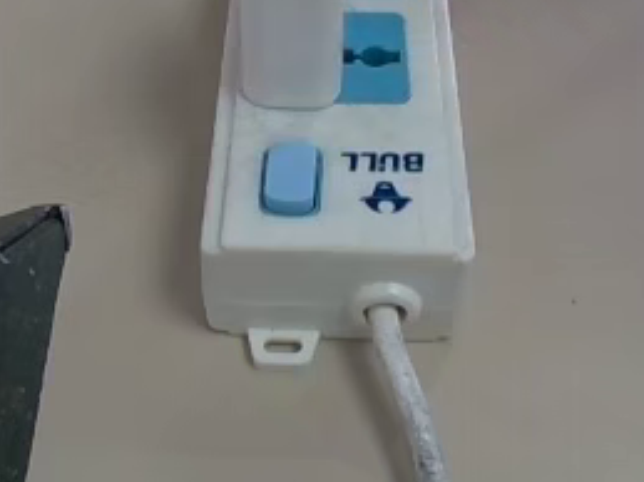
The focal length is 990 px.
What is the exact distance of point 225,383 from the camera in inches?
8.68

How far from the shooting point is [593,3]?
0.31 m

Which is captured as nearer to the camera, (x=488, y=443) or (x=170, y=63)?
(x=488, y=443)

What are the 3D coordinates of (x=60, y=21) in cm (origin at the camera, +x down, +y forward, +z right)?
(-6.7, 29.4, -8.0)

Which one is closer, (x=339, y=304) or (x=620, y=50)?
(x=339, y=304)

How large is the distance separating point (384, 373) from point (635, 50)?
0.455 ft

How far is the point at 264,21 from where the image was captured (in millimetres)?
207

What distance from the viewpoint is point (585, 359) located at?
22.8cm

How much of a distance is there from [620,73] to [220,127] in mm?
131

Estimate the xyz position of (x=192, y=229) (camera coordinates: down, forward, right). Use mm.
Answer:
(-3, 246, -32)

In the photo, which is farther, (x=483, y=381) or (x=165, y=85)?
(x=165, y=85)

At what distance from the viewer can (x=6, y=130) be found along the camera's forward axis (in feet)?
0.87

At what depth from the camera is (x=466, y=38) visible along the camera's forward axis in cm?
29.5

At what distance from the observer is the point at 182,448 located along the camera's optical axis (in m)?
0.21

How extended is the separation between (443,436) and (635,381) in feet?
0.15

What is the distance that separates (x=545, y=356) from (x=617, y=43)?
11.7 centimetres

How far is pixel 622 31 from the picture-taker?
300 millimetres

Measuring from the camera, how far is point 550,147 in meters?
0.27

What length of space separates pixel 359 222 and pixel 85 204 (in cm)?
8.1

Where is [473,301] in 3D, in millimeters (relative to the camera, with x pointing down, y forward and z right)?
(14, 237, 36)

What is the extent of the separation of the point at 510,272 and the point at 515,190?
0.090ft
